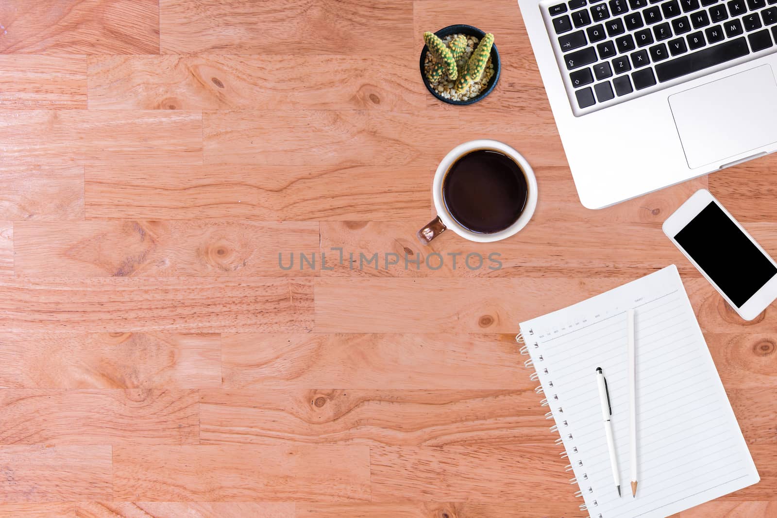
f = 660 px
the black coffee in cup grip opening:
78 millimeters
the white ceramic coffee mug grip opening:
96 millimeters
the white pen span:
125 millimeters
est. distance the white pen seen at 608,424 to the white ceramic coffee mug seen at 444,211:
259 millimeters
